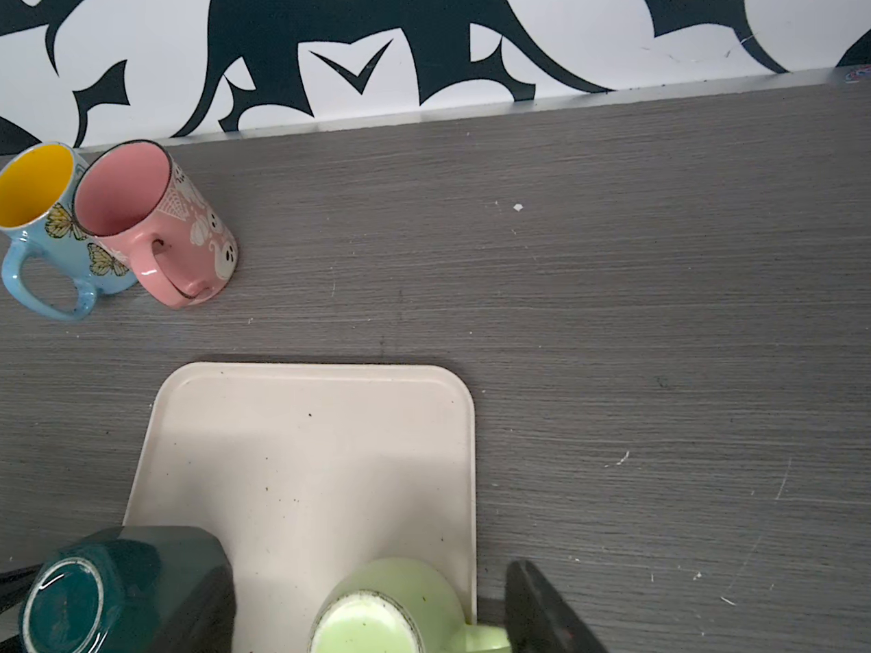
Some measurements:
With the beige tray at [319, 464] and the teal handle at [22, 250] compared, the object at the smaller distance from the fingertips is the beige tray.
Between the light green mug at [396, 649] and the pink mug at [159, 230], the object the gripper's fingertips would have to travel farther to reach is the pink mug.
